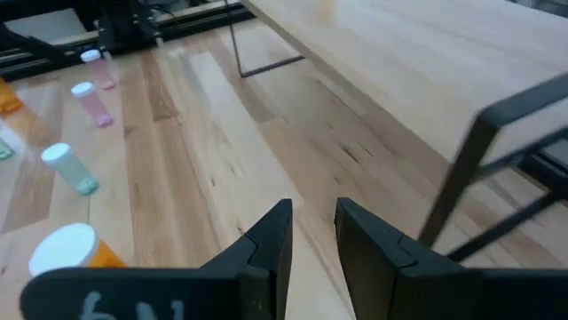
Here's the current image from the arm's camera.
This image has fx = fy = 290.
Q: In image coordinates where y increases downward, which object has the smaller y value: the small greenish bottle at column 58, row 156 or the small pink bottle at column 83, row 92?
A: The small pink bottle
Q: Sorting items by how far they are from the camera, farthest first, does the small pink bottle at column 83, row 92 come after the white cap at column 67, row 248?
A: No
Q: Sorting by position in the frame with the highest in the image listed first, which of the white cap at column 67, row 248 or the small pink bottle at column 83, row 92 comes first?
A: The small pink bottle
